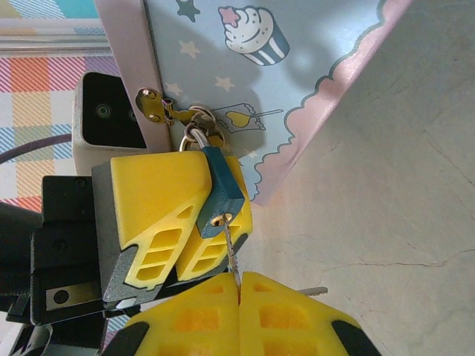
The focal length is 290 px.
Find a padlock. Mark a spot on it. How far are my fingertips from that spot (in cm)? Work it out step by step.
Where the fingertips would meet: pixel (238, 288), depth ≈ 9.3 cm
Padlock: pixel (225, 202), depth ≈ 9.4 cm
Ahead = object depth - fingertip depth = 9.4 - 9.3 = 0.1 cm
Right of the fingertips ≈ -0.4 cm
Down from the fingertips ≈ -2.8 cm
Straight-line distance = sqrt(ahead^2 + right^2 + down^2) = sqrt(0.1^2 + (-0.4)^2 + (-2.8)^2) = 2.8 cm
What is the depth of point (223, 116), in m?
0.109
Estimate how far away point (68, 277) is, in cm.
13.7
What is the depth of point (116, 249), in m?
0.100
